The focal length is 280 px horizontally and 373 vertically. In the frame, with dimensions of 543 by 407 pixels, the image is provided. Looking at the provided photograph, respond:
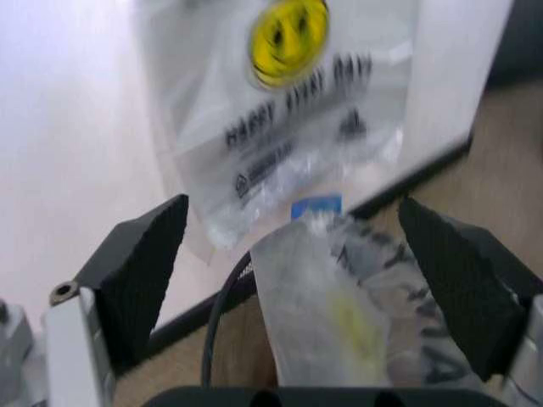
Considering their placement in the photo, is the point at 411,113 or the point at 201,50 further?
the point at 411,113

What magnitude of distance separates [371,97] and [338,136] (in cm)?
6.2

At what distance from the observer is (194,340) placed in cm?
53.2

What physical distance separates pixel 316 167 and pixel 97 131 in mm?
298

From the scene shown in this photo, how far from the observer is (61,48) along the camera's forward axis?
264 mm

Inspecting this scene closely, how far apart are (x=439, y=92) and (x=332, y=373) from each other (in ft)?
1.681

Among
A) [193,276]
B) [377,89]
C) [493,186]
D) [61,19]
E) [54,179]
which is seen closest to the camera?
[61,19]

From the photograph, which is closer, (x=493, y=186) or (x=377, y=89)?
(x=377, y=89)

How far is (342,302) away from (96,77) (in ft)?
1.000

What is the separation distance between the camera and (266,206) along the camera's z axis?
0.413 m

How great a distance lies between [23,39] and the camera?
0.250 metres

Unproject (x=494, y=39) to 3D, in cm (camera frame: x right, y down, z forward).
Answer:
(45.1, -25.0, 55.4)

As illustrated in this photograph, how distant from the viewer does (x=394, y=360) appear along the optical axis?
9.04 inches

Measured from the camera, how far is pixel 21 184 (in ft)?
0.985

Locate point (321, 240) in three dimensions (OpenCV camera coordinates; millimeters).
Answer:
(56, 30, 305)

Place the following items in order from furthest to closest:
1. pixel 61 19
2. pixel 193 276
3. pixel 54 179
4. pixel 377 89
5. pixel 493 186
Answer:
pixel 493 186, pixel 193 276, pixel 377 89, pixel 54 179, pixel 61 19

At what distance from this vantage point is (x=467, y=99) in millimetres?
608

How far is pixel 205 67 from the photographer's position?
28.5cm

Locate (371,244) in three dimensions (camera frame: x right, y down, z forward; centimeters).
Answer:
(10.7, 3.2, 29.3)

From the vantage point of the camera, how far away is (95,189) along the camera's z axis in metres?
0.337

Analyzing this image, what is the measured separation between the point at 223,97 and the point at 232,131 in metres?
0.033

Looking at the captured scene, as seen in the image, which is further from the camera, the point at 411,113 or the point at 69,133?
the point at 411,113

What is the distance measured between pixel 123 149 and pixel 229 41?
16.0cm
